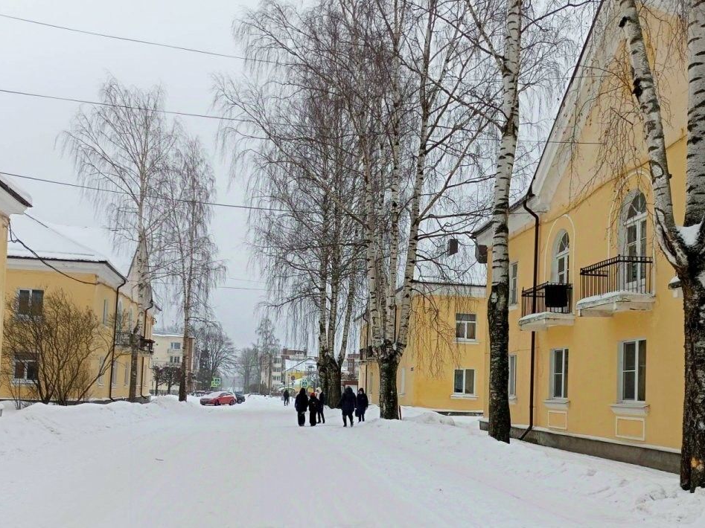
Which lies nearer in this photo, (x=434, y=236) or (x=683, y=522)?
(x=683, y=522)

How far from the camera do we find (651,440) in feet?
45.3

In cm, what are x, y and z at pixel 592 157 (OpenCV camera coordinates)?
(573, -255, 1716)

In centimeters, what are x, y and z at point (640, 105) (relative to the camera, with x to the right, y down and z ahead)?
(345, -190, 860)

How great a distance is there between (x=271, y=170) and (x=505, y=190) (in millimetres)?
12884

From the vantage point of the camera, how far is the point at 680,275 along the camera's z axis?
7.74 meters

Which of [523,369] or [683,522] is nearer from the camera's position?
[683,522]

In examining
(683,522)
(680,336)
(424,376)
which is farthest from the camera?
(424,376)

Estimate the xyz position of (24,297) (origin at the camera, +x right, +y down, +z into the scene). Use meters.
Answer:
(-12.13, 1.25, 27.77)

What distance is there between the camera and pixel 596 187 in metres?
16.8

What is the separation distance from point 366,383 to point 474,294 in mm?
13626

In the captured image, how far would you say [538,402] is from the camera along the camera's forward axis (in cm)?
1979

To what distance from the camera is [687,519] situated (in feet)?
22.0

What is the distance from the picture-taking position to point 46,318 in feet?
74.9

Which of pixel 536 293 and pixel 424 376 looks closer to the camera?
pixel 536 293

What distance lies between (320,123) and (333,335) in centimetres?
1380

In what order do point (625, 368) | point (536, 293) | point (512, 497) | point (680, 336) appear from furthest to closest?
1. point (536, 293)
2. point (625, 368)
3. point (680, 336)
4. point (512, 497)

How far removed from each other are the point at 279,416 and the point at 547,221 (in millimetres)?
18021

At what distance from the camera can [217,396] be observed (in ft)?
202

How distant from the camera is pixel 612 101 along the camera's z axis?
14737mm

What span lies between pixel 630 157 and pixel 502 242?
3.94m

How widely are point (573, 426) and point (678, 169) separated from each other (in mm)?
6929

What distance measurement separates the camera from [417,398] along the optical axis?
38.7 metres
